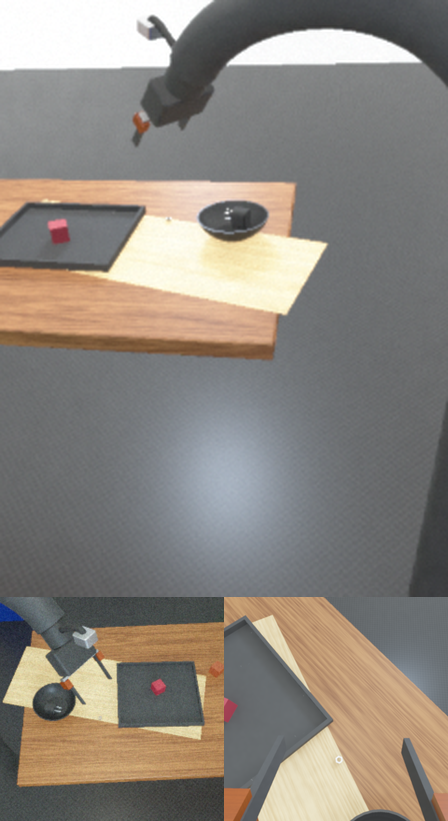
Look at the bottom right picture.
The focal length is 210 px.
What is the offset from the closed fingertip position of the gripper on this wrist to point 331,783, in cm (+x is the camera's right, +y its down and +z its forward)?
(-1.2, 8.2, 14.2)

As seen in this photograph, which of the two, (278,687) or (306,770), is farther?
(278,687)

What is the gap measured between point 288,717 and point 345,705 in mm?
92

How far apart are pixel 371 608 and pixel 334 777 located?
1355 mm

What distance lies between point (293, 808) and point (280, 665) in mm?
223

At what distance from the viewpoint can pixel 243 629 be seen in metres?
0.372

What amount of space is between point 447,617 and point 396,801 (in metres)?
1.468

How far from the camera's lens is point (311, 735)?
1.005 feet

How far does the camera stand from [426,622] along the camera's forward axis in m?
1.355

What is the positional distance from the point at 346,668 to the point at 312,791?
0.202m

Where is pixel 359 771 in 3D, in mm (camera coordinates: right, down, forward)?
(34, 93, 306)

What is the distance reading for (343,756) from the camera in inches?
12.30

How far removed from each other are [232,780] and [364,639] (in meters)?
0.310

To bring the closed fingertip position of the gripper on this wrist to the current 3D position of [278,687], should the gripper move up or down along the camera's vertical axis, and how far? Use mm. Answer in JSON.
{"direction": "up", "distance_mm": 62}

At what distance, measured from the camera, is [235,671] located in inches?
13.73

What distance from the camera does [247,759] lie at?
0.309 m

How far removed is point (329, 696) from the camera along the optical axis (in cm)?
33.9

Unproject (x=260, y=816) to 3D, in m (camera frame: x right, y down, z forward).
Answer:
(-0.104, 0.149, 0.290)

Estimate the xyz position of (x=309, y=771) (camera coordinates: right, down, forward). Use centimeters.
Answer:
(-3.9, 9.3, 30.6)

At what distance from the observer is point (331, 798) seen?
0.970 feet

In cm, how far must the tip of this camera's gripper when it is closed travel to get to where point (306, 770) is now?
16.8

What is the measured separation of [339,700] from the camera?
337mm

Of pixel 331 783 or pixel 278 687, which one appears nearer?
pixel 331 783
